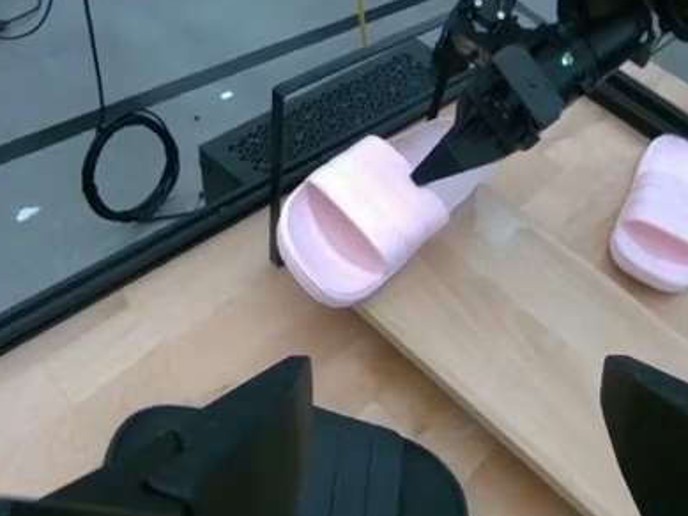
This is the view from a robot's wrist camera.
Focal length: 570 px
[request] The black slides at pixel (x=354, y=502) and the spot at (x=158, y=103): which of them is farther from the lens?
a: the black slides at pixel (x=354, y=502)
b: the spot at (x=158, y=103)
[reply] b
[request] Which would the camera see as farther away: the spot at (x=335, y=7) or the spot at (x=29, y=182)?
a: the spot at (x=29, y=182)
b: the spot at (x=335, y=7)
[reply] b
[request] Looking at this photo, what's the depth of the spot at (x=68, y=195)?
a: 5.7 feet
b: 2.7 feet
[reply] a
